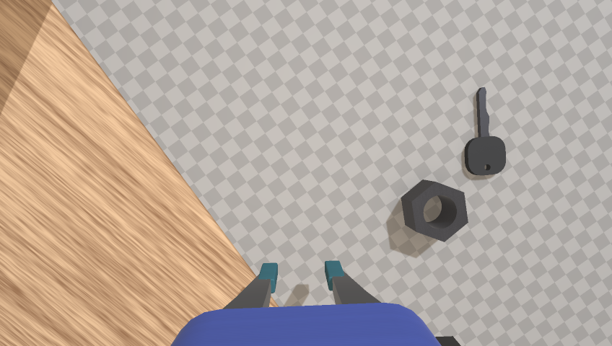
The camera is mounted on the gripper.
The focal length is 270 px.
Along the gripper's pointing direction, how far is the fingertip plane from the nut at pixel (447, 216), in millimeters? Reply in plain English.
Counting only the direction the gripper points, the nut at pixel (447, 216) is ahead of the jaw tips by 19 mm.
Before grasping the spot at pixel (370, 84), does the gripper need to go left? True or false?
False.
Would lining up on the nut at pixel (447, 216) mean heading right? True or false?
True.
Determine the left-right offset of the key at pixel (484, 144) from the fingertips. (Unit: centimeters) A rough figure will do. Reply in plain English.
Lining my fingers up with the key at pixel (484, 144) takes a sideways move of 12 cm right.
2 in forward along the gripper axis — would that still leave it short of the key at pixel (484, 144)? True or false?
False.
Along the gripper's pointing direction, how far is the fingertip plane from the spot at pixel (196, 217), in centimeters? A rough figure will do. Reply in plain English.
In the pointing direction, the distance still to close between the jaws and the spot at pixel (196, 217) is 3 cm.
